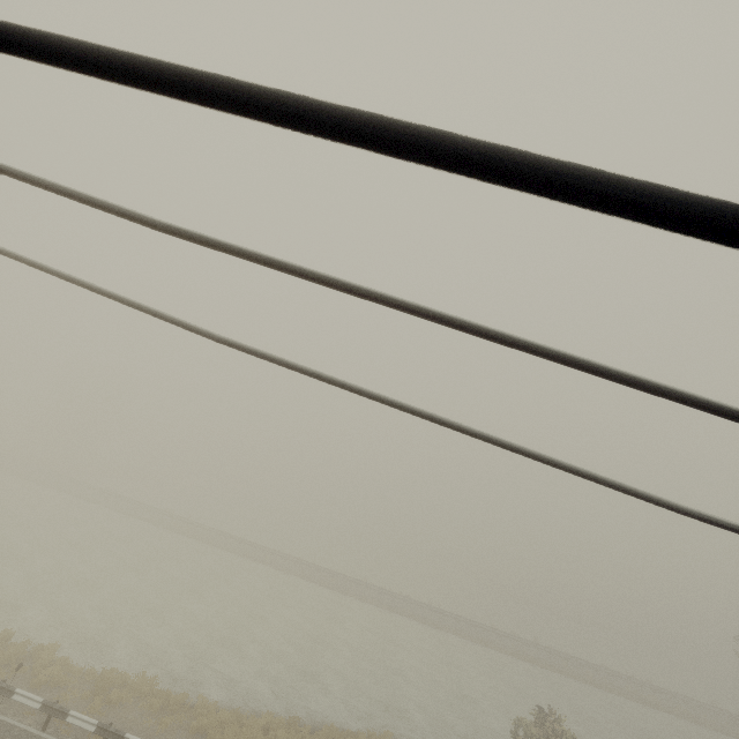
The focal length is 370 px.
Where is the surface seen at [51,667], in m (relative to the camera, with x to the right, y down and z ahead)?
(-12.15, 11.40, 14.11)

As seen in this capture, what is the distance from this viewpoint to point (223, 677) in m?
18.8

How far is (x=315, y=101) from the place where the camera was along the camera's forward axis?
0.65 m

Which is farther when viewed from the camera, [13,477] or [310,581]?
[13,477]

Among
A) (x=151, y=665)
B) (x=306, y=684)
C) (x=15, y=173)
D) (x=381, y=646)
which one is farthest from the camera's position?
(x=381, y=646)

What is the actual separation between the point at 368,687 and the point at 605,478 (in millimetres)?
26773

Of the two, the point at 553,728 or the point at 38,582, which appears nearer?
the point at 553,728

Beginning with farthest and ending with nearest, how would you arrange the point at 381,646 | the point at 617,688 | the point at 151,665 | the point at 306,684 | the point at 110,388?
the point at 110,388
the point at 617,688
the point at 381,646
the point at 306,684
the point at 151,665

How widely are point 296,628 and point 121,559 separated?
1559cm

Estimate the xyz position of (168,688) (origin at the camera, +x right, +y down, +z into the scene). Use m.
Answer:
(-8.36, 13.25, 15.34)

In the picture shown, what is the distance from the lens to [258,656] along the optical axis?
21.9 m

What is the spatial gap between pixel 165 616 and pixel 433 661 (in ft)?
67.1

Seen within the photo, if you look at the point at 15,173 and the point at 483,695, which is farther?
the point at 483,695
